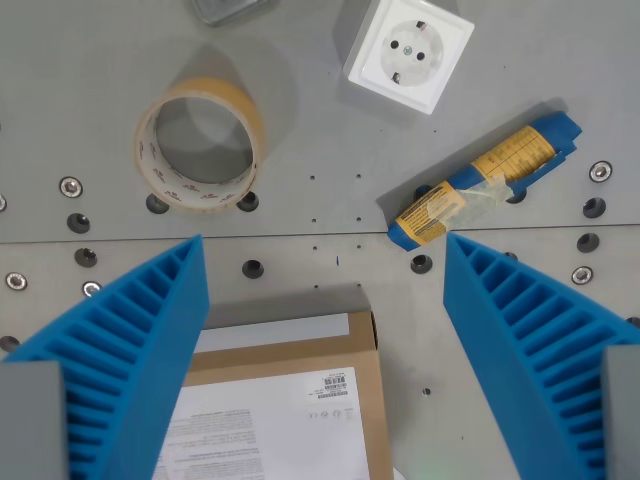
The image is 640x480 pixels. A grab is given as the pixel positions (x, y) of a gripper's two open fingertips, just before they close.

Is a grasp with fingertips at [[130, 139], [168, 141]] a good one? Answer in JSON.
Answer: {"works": true}

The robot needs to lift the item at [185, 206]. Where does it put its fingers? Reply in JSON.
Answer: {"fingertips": [[234, 161], [268, 182]]}

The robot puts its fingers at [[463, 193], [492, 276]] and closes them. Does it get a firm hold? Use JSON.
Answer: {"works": false, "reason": "finger_hits_object"}

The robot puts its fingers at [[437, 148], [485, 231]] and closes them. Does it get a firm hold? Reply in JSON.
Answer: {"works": true}

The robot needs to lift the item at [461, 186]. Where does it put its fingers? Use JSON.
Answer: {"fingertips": [[461, 134], [491, 224]]}

